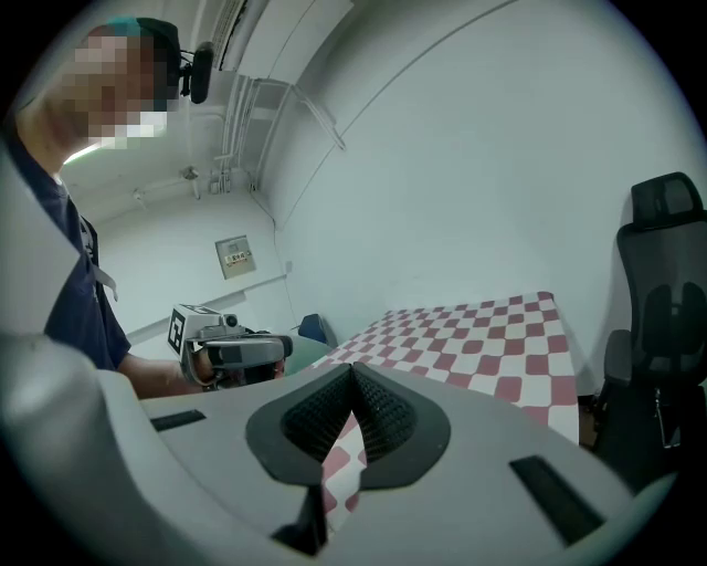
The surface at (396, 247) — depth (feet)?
~3.3 feet
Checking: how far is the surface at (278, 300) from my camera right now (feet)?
~7.5 feet
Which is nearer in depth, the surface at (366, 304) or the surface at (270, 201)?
the surface at (366, 304)
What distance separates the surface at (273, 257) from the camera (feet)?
~7.6 feet
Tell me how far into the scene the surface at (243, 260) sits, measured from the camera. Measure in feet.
~6.8 feet
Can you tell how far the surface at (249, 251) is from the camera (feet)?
~7.0 feet
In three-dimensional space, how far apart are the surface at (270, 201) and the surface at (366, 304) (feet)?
~6.9 feet
